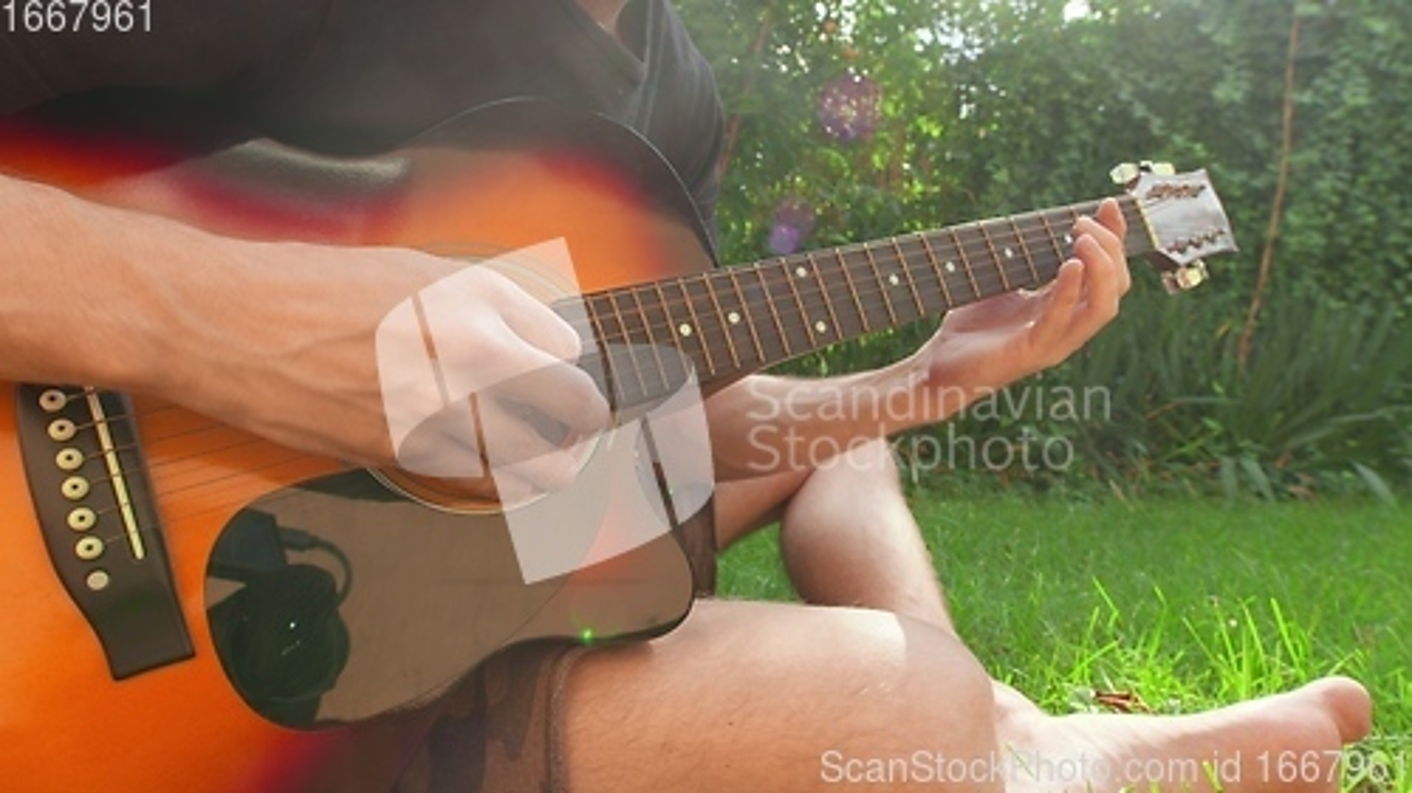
1. The fretboard width?
about 5.2 centimeters
2. I'd like to know the distance between the guitar bridge at (103, 523) and the guitar string at (811, 297).
about 41.8 centimeters
3. Tell me the distance from the viewpoint to the guitar string at (811, 297).
about 118.7 centimeters
4. What's the range from the camera to the guitar bridge?
about 96.4 centimeters
